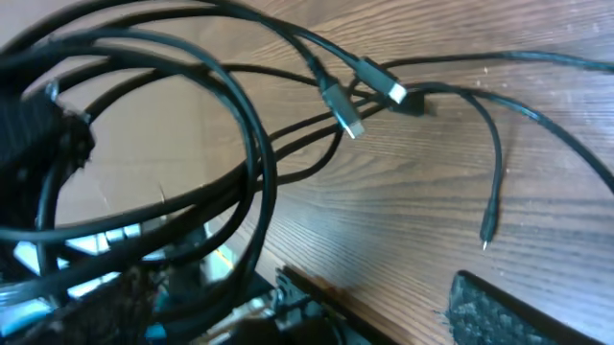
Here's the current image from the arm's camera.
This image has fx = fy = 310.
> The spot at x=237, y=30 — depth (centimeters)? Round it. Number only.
60
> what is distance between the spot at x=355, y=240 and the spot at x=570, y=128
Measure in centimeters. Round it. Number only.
24
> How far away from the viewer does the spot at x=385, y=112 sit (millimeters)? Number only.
327
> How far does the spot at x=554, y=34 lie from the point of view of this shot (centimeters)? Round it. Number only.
21
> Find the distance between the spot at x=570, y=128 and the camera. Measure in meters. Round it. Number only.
0.20
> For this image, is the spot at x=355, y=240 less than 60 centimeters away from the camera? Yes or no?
Yes
